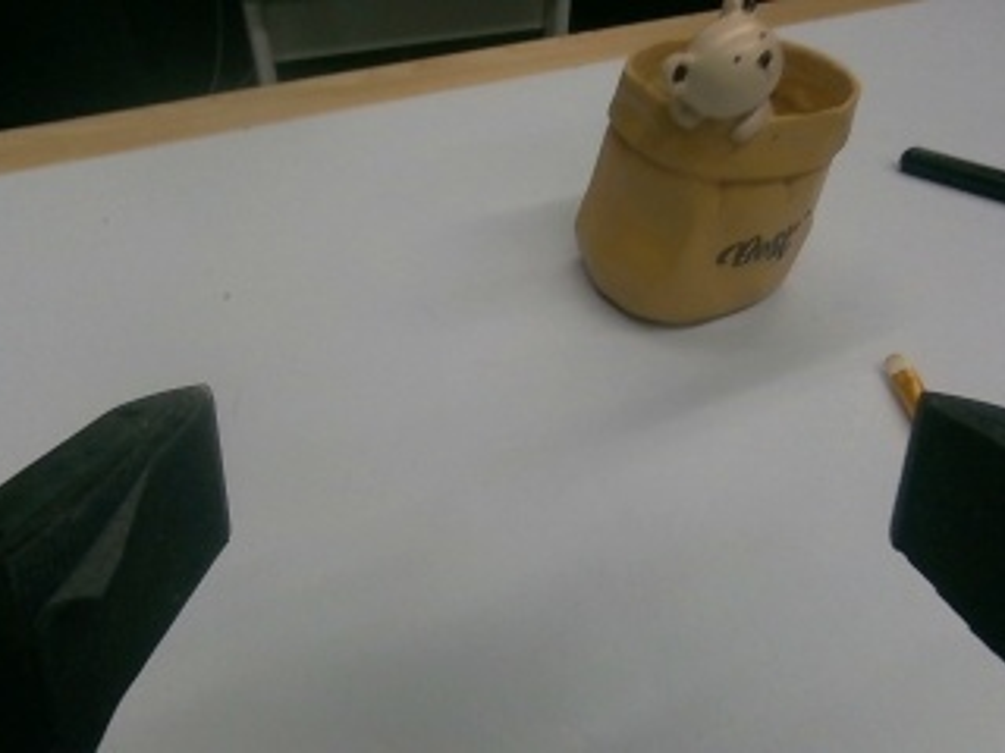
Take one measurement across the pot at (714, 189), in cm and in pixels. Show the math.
Physical size ≈ 7.4 cm
Opposite edges: (604, 144), (812, 213)
Size in the image = √((812 − 604)² + (213 − 144)²) = 219 px
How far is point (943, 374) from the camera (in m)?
0.23
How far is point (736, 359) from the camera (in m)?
0.24
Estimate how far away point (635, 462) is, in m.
0.20
